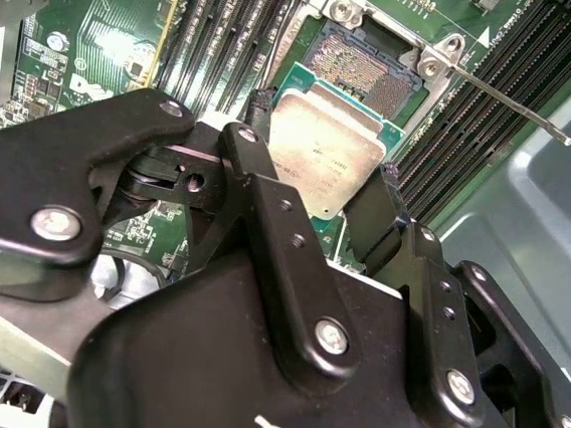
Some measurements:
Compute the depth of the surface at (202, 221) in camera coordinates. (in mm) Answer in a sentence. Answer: The surface at (202, 221) appears at a camera distance of 122 millimeters.
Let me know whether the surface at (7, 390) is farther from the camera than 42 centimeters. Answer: No
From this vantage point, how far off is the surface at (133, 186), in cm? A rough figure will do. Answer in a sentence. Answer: The depth of the surface at (133, 186) is 11 centimeters.
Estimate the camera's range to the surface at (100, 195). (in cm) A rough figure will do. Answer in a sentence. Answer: The estimated depth of the surface at (100, 195) from the camera is 9 centimeters.
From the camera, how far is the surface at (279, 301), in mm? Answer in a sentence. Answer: The camera sees the surface at (279, 301) at a depth of 71 millimeters.
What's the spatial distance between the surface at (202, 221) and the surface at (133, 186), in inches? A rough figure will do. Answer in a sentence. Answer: The distance of the surface at (202, 221) from the surface at (133, 186) is about 1 inch.
